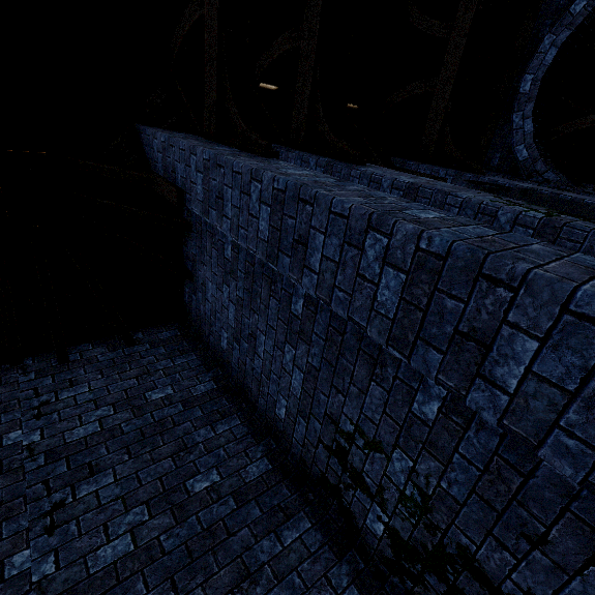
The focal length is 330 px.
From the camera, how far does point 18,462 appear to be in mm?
3722

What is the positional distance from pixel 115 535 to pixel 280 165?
401cm

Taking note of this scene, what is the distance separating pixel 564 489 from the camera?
1.75 meters

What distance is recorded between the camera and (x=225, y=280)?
4.68m

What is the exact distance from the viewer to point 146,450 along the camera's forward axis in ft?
13.2

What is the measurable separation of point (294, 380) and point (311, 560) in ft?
5.59

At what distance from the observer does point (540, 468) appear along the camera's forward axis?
183 cm

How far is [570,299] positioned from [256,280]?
3.11 m

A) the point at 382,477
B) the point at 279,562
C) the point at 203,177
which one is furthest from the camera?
the point at 203,177

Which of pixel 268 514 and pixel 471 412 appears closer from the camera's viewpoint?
pixel 471 412

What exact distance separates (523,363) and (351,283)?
1123mm

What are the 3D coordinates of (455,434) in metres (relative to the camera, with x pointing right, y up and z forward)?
(1.07, -0.91, 2.22)

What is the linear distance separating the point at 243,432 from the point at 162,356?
79.8 inches

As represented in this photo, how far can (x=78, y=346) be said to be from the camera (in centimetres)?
548

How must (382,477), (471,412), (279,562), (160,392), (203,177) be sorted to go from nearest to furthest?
(471,412), (382,477), (279,562), (203,177), (160,392)

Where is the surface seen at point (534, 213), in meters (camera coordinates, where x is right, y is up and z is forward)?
(2.23, 0.79, 3.04)

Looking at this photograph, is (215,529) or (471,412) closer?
(471,412)

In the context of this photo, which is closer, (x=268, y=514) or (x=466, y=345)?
(x=466, y=345)

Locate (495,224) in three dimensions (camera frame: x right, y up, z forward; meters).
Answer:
(1.97, 0.74, 3.23)

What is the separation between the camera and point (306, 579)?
3102mm

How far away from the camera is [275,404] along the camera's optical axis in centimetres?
417

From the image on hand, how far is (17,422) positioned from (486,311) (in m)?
5.23

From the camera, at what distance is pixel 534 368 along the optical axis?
4.92 feet
